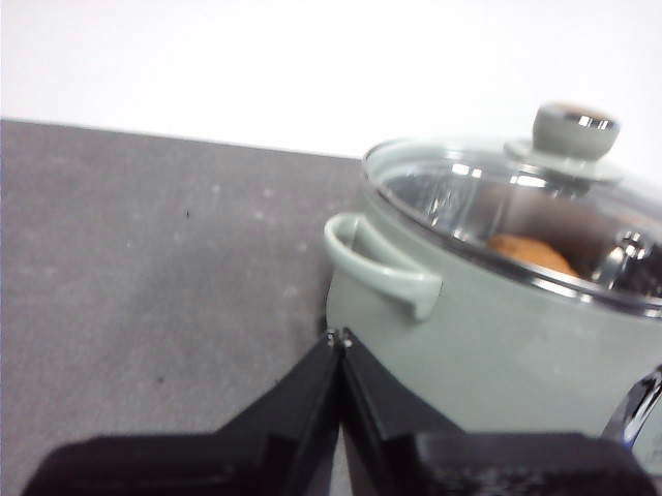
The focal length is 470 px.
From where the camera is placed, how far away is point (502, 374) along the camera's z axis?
227 mm

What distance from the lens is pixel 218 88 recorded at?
712mm

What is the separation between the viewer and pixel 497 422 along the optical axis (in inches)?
9.32

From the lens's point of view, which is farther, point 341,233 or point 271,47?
point 271,47

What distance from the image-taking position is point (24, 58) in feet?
2.09

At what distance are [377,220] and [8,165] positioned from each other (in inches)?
18.94

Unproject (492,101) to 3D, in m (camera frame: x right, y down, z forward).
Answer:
(0.267, -0.255, 0.816)

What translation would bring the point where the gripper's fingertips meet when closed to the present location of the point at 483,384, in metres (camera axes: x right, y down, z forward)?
(0.072, 0.041, 0.101)

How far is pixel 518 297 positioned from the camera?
213 mm

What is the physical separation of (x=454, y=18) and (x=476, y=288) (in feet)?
2.11

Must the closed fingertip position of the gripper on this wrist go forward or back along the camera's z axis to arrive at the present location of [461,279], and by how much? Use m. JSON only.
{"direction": "forward", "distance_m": 0.093}

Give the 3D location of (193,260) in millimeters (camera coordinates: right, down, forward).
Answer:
(-131, 11, 426)

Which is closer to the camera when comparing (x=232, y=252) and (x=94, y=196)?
(x=232, y=252)

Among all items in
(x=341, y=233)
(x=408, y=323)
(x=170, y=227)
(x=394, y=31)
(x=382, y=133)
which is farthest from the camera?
(x=382, y=133)

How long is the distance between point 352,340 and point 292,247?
1.191 ft

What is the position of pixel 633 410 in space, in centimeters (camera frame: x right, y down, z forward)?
(14.0, 7.7, 22.4)

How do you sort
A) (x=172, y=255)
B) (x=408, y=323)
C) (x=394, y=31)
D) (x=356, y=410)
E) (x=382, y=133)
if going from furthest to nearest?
(x=382, y=133), (x=394, y=31), (x=172, y=255), (x=408, y=323), (x=356, y=410)

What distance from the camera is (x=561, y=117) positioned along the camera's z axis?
26.3cm

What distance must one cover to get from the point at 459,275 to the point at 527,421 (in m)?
0.08

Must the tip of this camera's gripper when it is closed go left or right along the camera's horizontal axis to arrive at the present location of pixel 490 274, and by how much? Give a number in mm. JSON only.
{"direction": "right", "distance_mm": 70}

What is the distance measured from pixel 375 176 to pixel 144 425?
199 millimetres

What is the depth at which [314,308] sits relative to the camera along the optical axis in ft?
1.30

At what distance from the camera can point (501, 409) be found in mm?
233

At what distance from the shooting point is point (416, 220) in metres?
0.24

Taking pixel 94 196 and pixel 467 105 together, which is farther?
pixel 467 105

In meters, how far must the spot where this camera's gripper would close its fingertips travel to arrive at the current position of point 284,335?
0.23

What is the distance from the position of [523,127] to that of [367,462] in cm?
87.8
